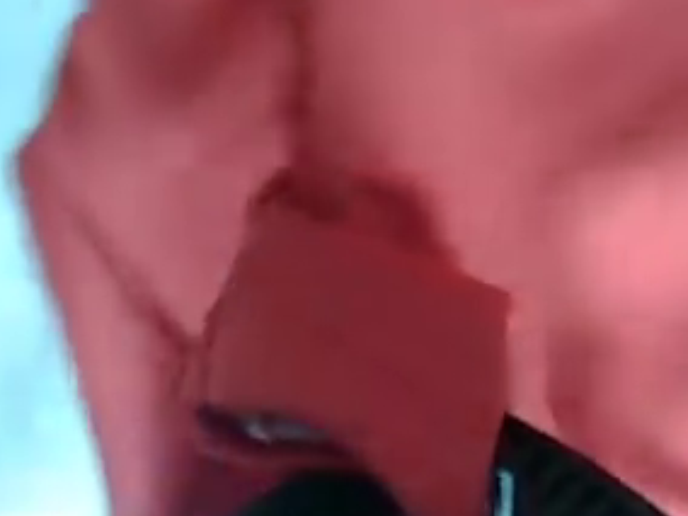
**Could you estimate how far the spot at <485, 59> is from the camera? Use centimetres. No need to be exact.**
about 13 cm

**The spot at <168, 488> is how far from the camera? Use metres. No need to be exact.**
about 0.16 m

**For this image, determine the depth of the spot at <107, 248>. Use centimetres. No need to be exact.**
about 15 cm

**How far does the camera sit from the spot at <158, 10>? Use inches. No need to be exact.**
about 5 in

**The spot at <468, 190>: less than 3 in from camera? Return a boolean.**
false

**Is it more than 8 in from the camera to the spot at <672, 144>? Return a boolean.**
false

